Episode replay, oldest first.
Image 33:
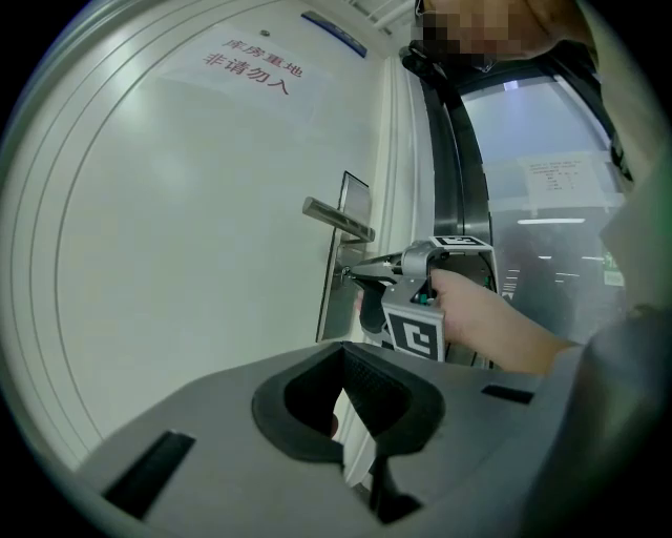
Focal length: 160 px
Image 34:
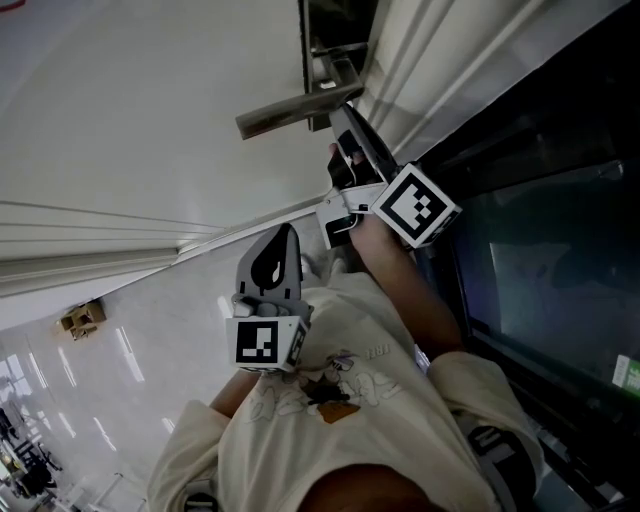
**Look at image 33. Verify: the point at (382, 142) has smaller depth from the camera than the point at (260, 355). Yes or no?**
no

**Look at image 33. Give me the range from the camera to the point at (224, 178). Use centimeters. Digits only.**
17.3

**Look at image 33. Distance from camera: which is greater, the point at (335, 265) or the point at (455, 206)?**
point at (455, 206)

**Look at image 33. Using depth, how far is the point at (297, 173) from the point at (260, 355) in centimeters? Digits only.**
29.6

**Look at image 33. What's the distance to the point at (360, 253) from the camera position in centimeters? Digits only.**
31.0

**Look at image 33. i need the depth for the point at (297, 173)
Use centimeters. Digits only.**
23.5

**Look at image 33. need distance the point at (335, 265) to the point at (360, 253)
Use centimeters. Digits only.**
6.2

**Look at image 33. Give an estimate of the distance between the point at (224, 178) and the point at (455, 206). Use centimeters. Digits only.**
65.6

